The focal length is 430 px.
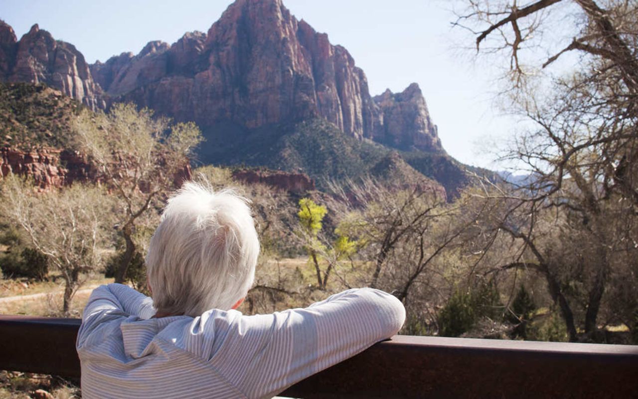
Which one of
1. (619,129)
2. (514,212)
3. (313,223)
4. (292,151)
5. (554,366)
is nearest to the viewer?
(554,366)

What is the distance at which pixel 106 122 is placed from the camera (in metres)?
19.8

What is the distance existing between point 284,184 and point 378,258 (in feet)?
143

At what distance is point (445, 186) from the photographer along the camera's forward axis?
173ft

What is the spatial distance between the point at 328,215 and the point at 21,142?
101 feet

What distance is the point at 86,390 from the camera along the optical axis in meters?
1.02

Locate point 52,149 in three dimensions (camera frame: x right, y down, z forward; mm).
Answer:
(-27158, -5046, 43969)

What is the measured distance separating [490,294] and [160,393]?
45.1ft

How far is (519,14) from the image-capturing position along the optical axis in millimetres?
6555

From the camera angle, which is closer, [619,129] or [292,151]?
[619,129]

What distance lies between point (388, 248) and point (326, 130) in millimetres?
68479

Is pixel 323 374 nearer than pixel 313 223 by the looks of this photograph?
Yes

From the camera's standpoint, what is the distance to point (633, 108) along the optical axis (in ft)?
17.2

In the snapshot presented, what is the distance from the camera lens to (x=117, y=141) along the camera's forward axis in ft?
62.5

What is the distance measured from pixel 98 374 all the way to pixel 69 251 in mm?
18749

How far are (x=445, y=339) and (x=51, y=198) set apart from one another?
69.5 feet

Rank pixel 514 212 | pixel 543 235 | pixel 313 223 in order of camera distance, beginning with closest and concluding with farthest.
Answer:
pixel 514 212 < pixel 543 235 < pixel 313 223

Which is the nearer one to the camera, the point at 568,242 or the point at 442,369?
the point at 442,369

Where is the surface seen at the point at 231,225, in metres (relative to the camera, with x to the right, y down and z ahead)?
(-0.23, 0.07, 1.11)

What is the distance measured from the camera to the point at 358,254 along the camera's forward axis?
49.8 ft

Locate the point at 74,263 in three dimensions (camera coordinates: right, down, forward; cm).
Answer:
(-981, 254, 1730)

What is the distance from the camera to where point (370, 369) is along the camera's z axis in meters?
1.09

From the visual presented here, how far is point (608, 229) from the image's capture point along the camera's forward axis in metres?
7.91
